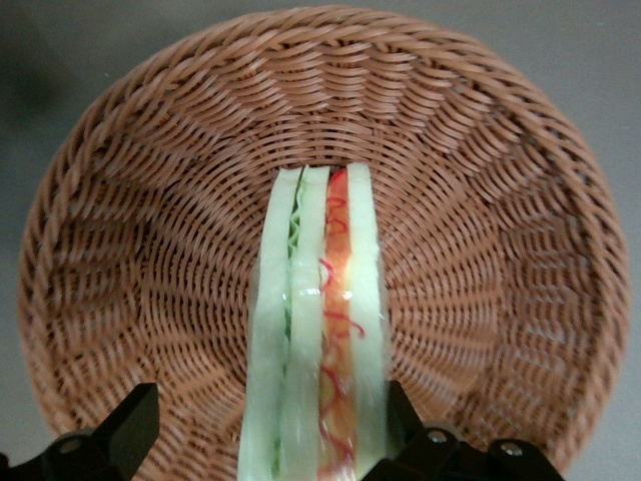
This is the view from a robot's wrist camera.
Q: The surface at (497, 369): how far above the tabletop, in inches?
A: 0.7 in
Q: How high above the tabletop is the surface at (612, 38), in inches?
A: 0.0 in
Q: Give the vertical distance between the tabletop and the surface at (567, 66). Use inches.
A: 0.0 in
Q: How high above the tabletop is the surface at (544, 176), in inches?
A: 1.9 in
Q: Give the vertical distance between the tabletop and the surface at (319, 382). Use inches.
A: 4.3 in
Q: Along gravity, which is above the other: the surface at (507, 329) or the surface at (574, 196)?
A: The surface at (574, 196)
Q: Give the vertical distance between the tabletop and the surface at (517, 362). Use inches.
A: 1.0 in
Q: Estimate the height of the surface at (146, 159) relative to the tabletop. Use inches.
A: 1.3 in
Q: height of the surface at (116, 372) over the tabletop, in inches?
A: 1.1 in
